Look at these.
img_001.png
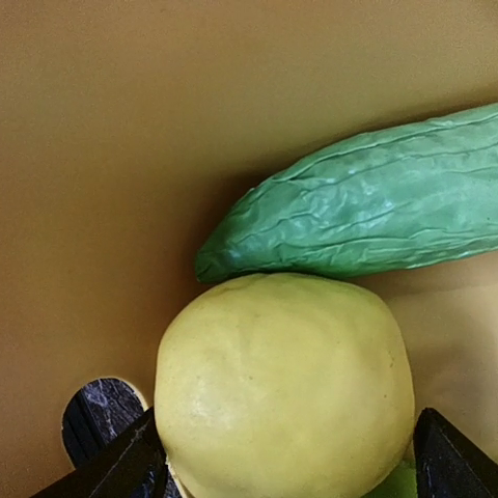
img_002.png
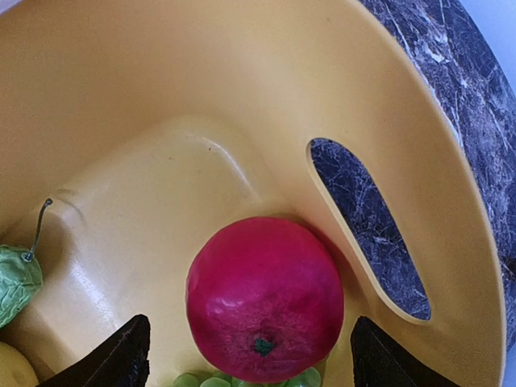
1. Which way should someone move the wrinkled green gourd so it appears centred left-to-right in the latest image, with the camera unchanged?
right
